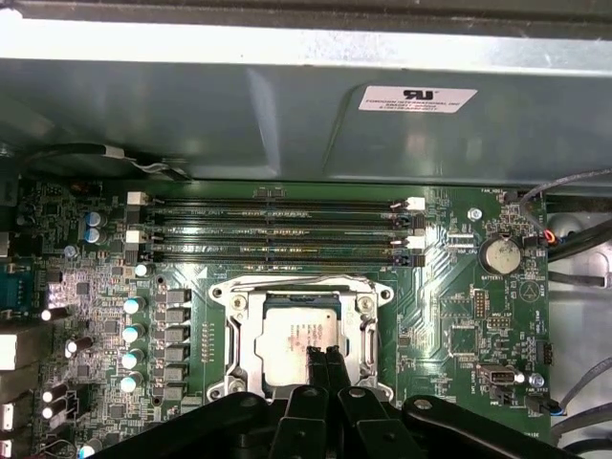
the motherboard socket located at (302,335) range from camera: 207 millimetres.
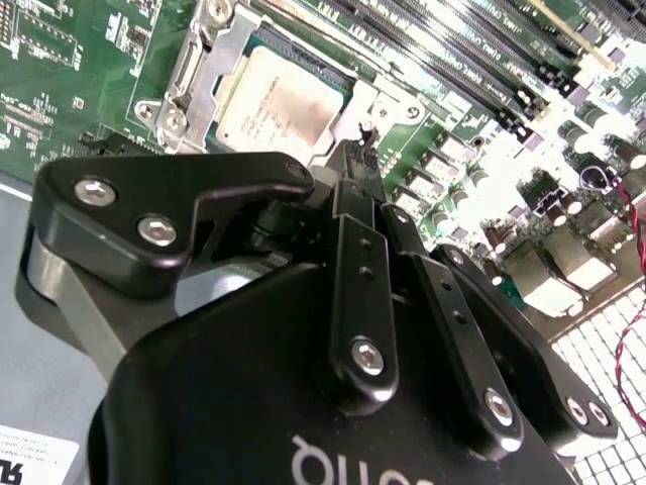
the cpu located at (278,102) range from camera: 156 millimetres.
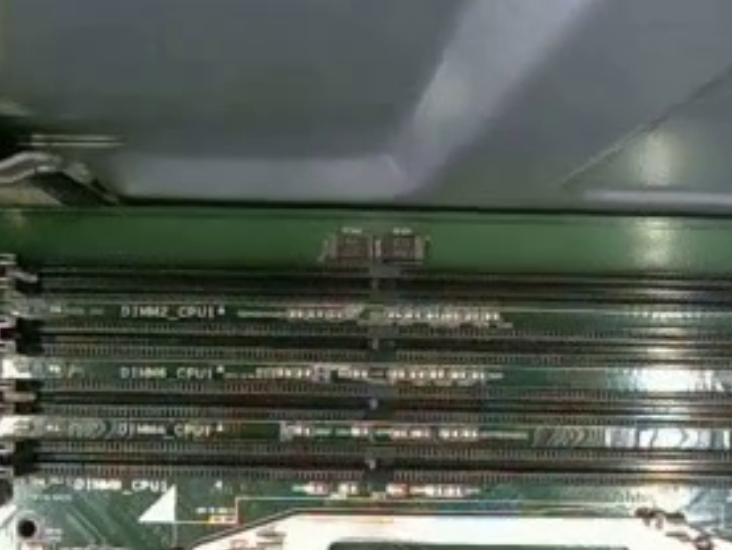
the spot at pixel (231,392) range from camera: 182 millimetres.
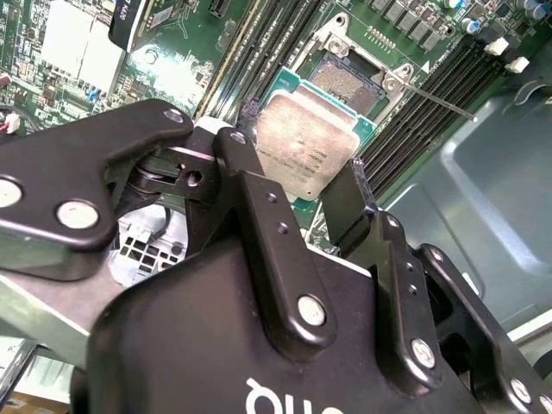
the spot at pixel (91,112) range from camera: 247 millimetres.
